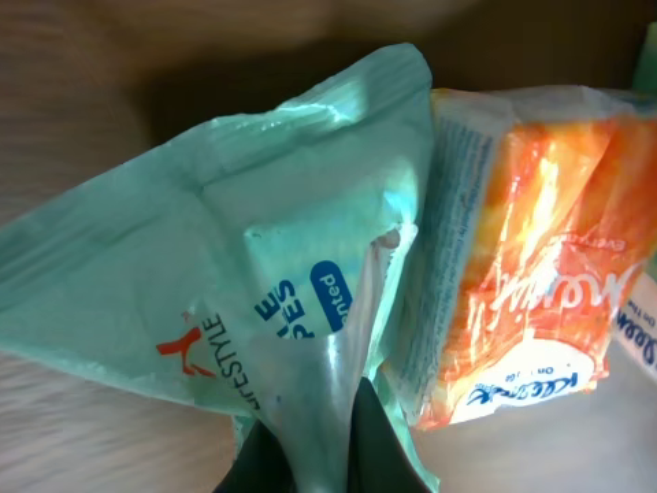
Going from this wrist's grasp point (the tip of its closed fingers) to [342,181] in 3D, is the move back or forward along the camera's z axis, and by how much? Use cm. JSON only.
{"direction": "back", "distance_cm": 2.1}

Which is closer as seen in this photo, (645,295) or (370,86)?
(370,86)

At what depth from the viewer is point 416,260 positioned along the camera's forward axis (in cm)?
9.3

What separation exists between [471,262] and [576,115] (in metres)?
0.033

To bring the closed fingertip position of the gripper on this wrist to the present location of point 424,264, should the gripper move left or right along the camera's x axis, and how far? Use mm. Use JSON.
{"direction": "right", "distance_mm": 21}

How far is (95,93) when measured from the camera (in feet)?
0.257

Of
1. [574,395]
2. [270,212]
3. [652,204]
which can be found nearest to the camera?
[270,212]

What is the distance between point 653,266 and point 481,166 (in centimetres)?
5.8

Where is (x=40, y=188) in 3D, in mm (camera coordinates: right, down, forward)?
(-55, -11, 84)

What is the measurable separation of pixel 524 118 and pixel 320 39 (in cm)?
4.0

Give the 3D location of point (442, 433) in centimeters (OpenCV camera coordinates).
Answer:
(4.1, 6.7, 15.9)

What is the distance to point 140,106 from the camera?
8.1 cm

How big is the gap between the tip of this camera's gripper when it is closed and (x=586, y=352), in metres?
0.066

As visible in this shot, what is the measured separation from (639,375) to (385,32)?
0.542 ft

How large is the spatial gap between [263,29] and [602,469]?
0.772 feet

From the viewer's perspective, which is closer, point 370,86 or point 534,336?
point 370,86

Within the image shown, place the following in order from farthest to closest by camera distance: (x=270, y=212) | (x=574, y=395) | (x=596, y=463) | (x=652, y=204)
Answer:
(x=596, y=463)
(x=574, y=395)
(x=652, y=204)
(x=270, y=212)

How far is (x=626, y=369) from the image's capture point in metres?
0.164

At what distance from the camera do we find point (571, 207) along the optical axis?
87 mm

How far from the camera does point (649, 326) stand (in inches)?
4.22

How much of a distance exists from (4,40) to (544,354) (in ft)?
0.407

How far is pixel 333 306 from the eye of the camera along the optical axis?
0.075m

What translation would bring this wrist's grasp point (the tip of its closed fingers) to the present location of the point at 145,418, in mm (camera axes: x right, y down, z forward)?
(-49, 14, 27)

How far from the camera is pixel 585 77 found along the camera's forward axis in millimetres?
99

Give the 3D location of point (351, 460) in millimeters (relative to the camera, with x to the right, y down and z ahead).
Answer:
(4, 36, 75)

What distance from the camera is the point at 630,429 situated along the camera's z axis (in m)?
0.190
